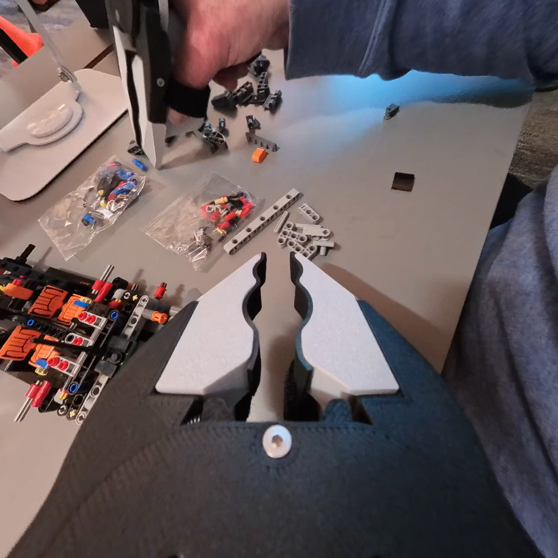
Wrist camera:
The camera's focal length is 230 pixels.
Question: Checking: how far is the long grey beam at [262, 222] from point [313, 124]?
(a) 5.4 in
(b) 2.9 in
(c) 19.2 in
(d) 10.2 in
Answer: a

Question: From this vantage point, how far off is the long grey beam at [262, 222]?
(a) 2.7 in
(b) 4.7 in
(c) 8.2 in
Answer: c

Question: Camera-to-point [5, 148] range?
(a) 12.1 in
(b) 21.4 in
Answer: a

